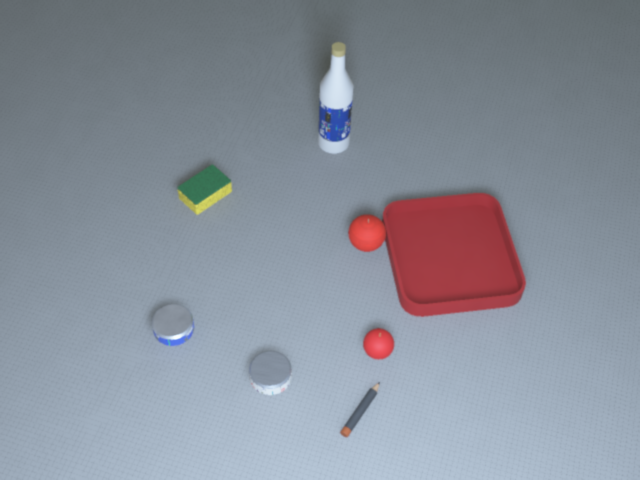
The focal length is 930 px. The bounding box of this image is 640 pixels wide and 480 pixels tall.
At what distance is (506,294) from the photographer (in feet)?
6.546

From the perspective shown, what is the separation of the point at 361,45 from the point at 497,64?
0.361 m

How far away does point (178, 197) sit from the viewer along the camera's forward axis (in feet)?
7.013

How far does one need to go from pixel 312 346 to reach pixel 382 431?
232 mm

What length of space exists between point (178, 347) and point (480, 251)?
0.695 metres

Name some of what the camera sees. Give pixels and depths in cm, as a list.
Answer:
- tray (452,255): 205.4 cm
- can (173,324): 189.2 cm

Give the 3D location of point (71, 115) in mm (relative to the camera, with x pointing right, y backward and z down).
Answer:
(-612, -2285, -307)

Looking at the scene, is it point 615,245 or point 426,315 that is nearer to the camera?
point 426,315

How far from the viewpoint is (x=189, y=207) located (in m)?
2.114

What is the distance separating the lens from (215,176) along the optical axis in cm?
212.5

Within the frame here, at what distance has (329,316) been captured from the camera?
1.954 metres

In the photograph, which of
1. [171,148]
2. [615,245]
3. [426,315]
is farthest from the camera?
[171,148]

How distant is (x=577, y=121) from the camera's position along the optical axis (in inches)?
91.20

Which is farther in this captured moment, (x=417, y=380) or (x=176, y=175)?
(x=176, y=175)

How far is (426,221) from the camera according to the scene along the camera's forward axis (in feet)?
6.921

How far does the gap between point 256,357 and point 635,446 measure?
75.7 cm

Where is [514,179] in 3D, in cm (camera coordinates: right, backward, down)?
(46.1, -219.6, -14.3)

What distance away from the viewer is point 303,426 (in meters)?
1.801
